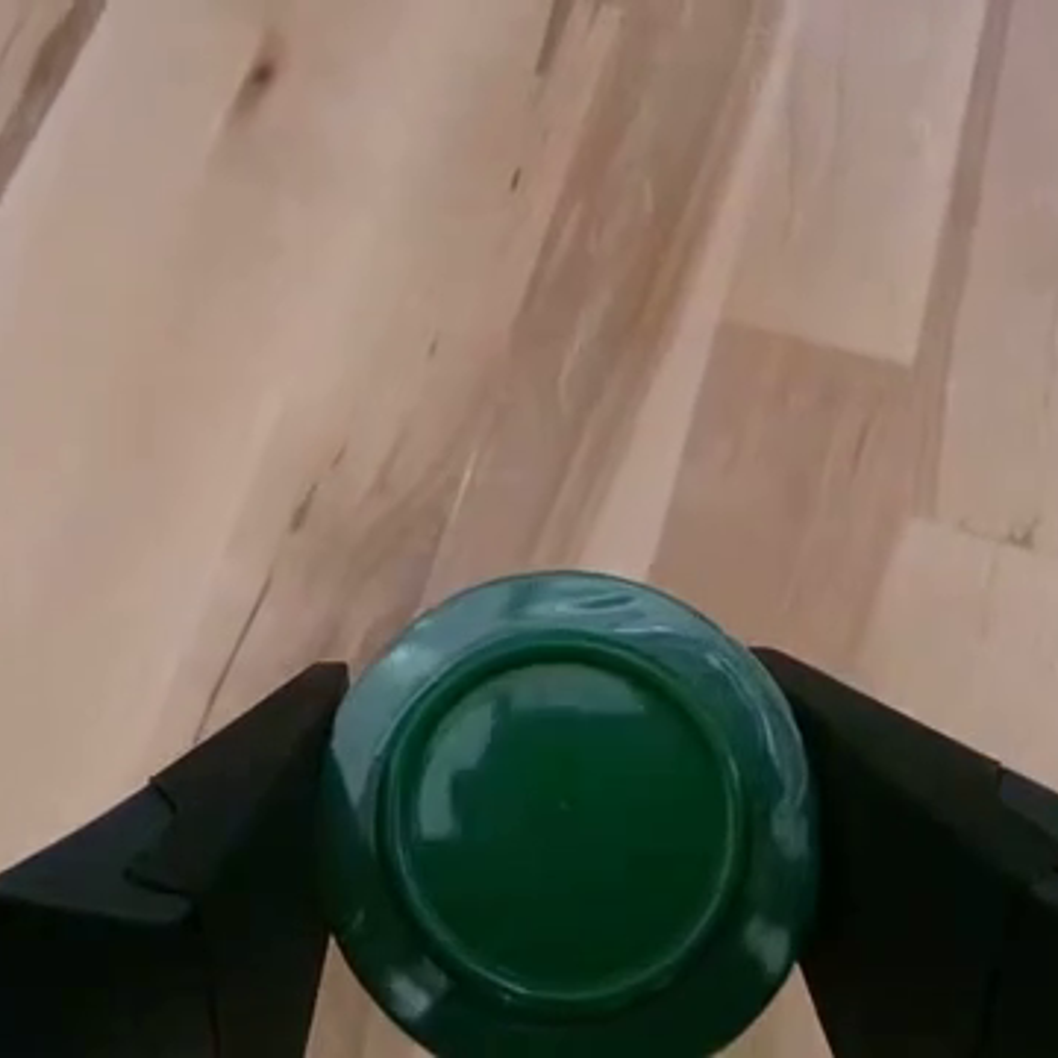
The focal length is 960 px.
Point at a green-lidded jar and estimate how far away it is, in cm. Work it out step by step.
Location: (571, 809)
Edge pixels: (324, 815), (812, 815)
Size in pixels = 812 − 324 = 488 px
Physical size ≈ 4.1 cm
Depth = focal length × physical size / size in pixels = 960 × 4.1 / 488 = 8.1 cm
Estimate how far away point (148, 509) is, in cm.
20.3
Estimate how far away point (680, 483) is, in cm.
19.8
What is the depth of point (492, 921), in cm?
7.5
